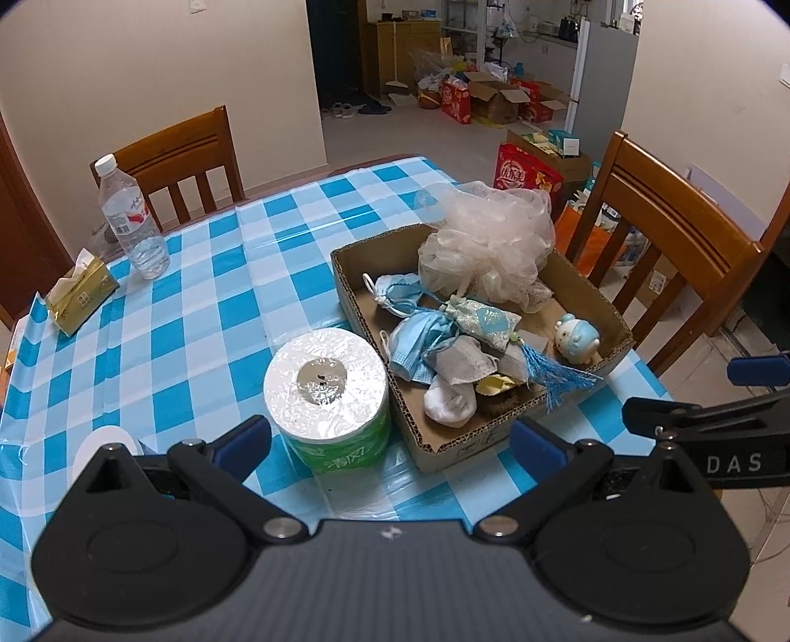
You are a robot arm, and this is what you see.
Of the blue tassel seen at column 549, row 373 and the cardboard box seen at column 494, row 99, the one farther from the camera is the cardboard box.
To grasp the toilet roll seen at column 325, row 384, the gripper must open about four inches.
The segment joining the blue tassel seen at column 549, row 373 and the toilet roll seen at column 325, row 384 has a length of eight inches.
